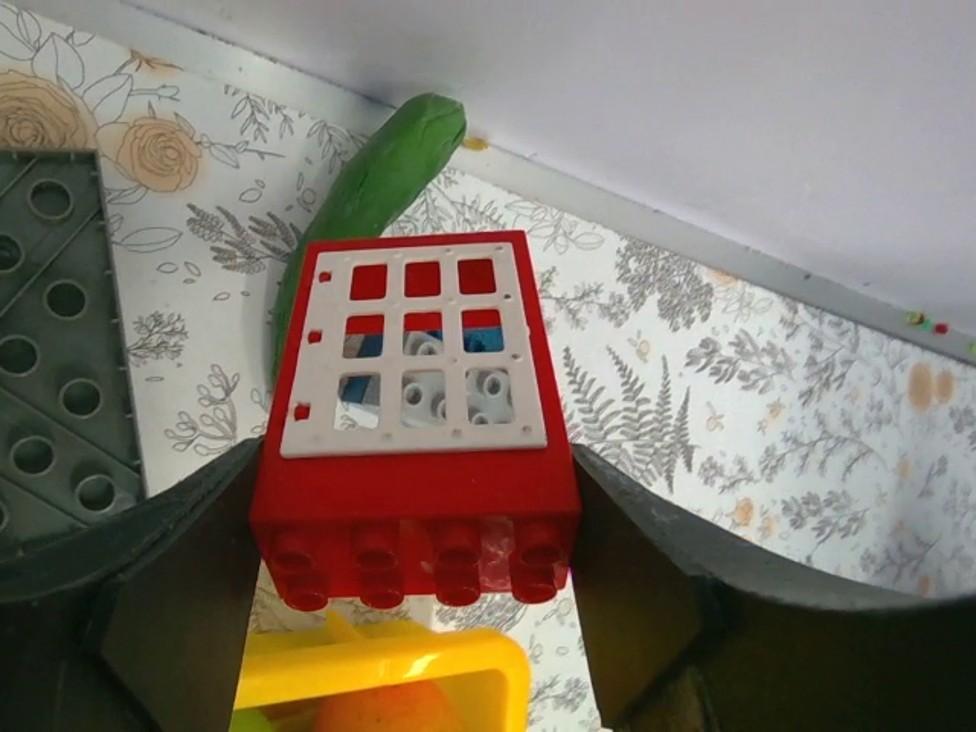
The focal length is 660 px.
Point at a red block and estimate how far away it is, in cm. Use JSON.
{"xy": [418, 504], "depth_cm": 12.2}
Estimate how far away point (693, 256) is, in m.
0.38
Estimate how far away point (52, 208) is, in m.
0.21
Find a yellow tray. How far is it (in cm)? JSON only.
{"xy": [305, 664], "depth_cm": 20.2}
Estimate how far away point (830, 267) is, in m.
0.44
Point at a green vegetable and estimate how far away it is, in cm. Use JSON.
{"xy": [382, 179], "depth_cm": 24.6}
